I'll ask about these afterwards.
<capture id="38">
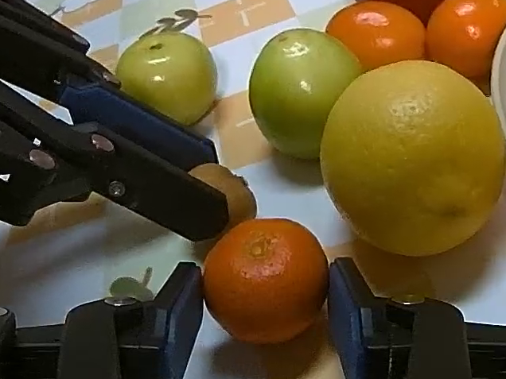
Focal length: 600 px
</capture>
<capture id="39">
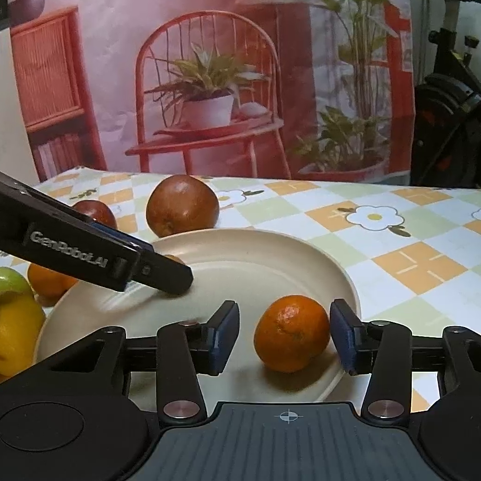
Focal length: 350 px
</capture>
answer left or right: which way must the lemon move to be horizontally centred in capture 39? right
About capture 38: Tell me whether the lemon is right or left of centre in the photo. right
